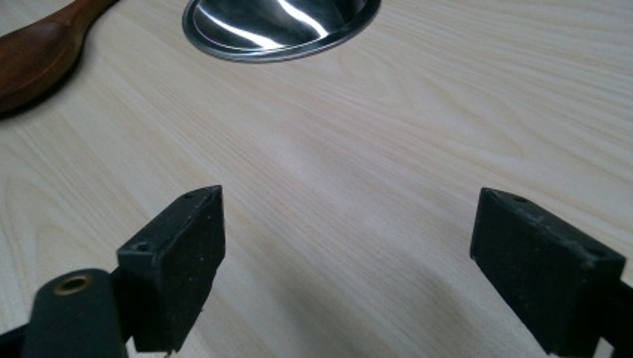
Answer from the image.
spoon bowl position in the image: 38,45
the point at 291,223 camera distance: 13.9 centimetres
far object the point at 160,134 vs the point at 372,33: The point at 372,33
